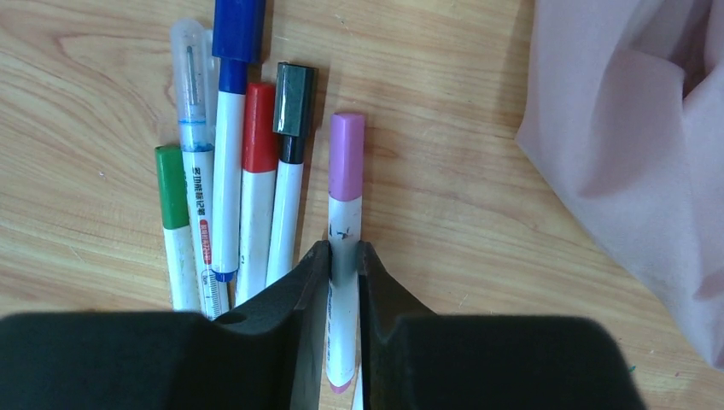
(1) Where along the depth axis is the red cap at 259,157, counting from the camera?
Solution: It's 13.0 centimetres away.
(2) Planning a pinch grasp on the black pen cap at 294,76: how wide is it?
Solution: Around 1.2 centimetres, I'd say.
(3) So how far is the black pen cap at 294,76 from the red cap at 259,157?
Solution: About 3.1 centimetres, straight-line.
(4) How long is the black pen cap at 294,76?
Solution: 2.3 centimetres.
